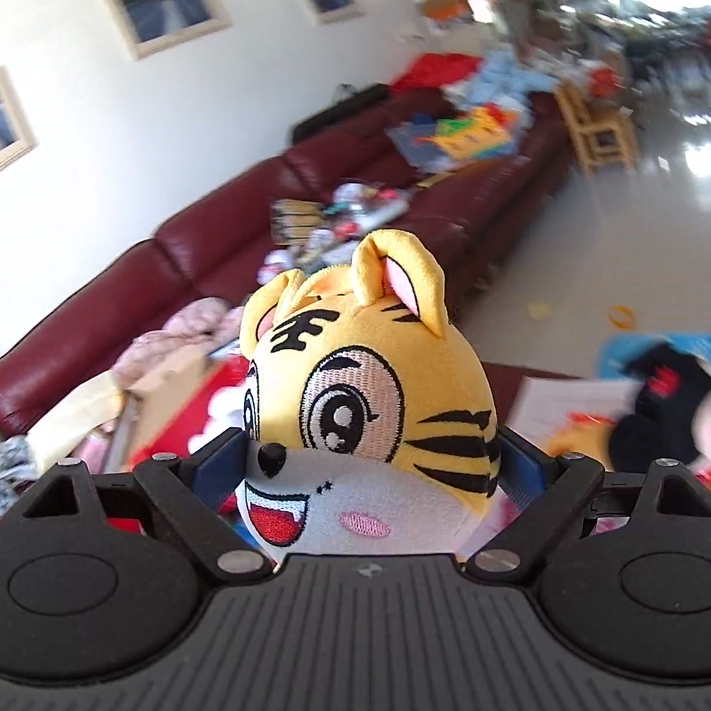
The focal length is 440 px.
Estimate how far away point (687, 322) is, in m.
1.14
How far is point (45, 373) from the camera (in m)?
1.18
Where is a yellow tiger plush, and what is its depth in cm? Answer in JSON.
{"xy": [373, 424], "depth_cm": 10.5}
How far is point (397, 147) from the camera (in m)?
2.15
